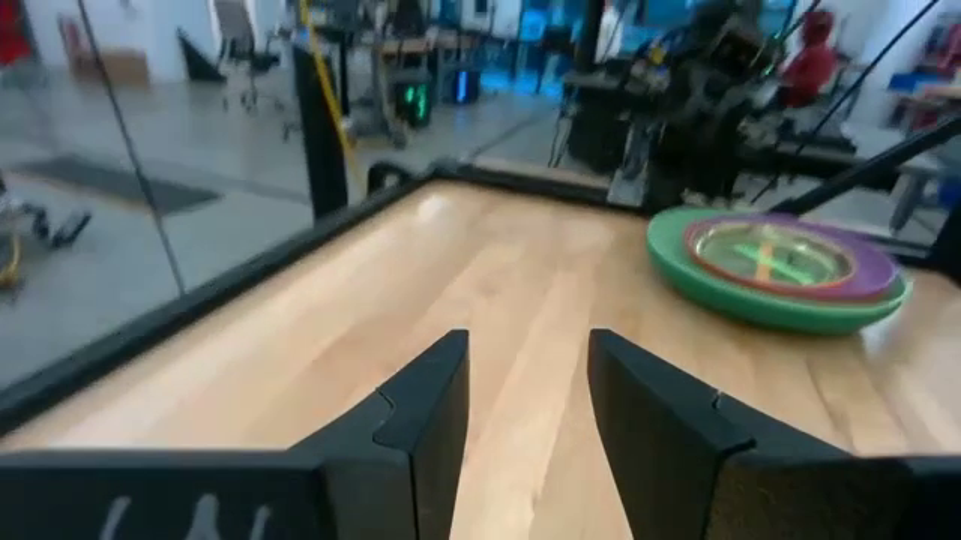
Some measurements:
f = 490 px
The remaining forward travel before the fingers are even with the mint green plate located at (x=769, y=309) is 29.3 cm.
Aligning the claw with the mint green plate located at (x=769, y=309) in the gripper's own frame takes 23.9 cm right and 11.8 cm down.
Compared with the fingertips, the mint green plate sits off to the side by 23.9 cm right.
